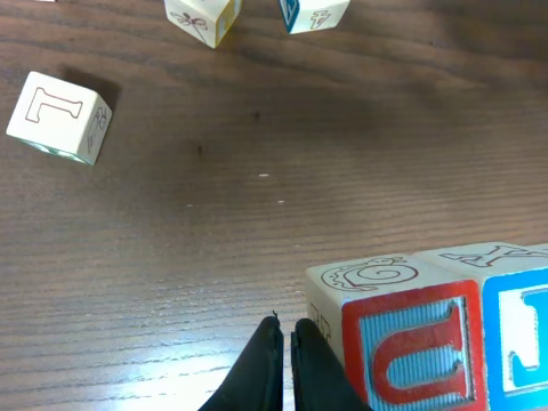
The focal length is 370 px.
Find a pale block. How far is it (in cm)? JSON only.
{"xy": [62, 114], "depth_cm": 16.3}
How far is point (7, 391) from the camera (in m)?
0.174
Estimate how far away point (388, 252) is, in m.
0.224
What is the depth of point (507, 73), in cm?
25.4
